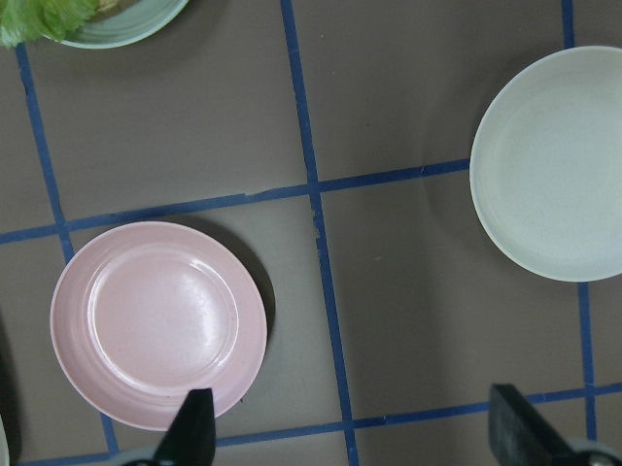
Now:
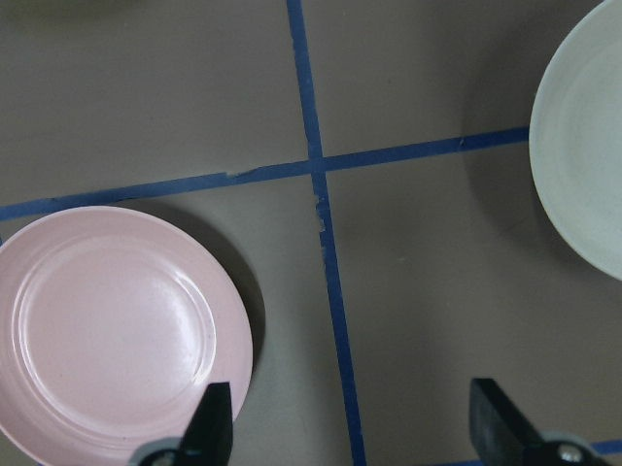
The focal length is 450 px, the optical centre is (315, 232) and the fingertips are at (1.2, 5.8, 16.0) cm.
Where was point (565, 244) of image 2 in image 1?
[495, 246]
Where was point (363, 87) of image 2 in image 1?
[348, 129]
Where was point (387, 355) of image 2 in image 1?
[367, 332]
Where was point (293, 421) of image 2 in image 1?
[296, 383]
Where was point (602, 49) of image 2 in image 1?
[526, 100]
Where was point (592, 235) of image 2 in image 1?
[517, 240]
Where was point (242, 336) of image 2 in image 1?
[258, 318]
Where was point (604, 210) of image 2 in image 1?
[529, 220]
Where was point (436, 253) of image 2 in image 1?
[404, 254]
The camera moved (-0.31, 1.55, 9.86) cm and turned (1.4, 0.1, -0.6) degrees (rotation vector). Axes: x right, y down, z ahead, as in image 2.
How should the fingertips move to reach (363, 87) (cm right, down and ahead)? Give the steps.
In image 1: (348, 129)
Lens distortion: small
With the camera's turn undone = (348, 129) rotated by (-1.4, -0.1, 0.6) degrees = (348, 141)
Parallax in y = 141 - 87 = 54 px
Pixels from centre = 141 - 232 = -91 px
Depth = (focal length * move down - pixels from centre * move ahead) / parallax = (450 * 1.55 - (-91) * 9.86) / 54 = (697.5 - (-897.26)) / 54 = 1594.76 / 54 = 29.5 cm
Right of the camera = (x - centre x) * depth / focal length = (363 - 315) * 29.5 / 450 = 3.1 cm
Down from the camera = (y - centre y) * depth / focal length = (87 - 232) * 29.5 / 450 = -9.5 cm
From the fingertips = (right, down, depth) - fingertips = (3.1, -9.5, 29.5) - (1.2, 5.8, 16.0) = (1.9, -15.3, 13.5) cm
Between the fingers? no
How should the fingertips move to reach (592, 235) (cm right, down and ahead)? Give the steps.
In image 1: (517, 240)
Lens distortion: small
With the camera's turn undone = (517, 240) rotated by (-1.4, -0.1, 0.6) degrees = (516, 253)
Parallax in x = 516 - 592 = -76 px
Pixels from centre = 516 - 315 = 201 px
Depth = (focal length * move right - pixels from centre * move ahead) / parallax = (450 * (-0.31) - 201 * 9.86) / (-76) = (-139.5 - 1981.86) / (-76) = -2121.36 / (-76) = 27.9 cm
Right of the camera = (x - centre x) * depth / focal length = (592 - 315) * 27.9 / 450 = 17.2 cm
Down from the camera = (y - centre y) * depth / focal length = (235 - 232) * 27.9 / 450 = 0.2 cm
From the fingertips = (right, down, depth) - fingertips = (17.2, 0.2, 27.9) - (1.2, 5.8, 16.0) = (16.0, -5.6, 11.9) cm
Between the fingers? no
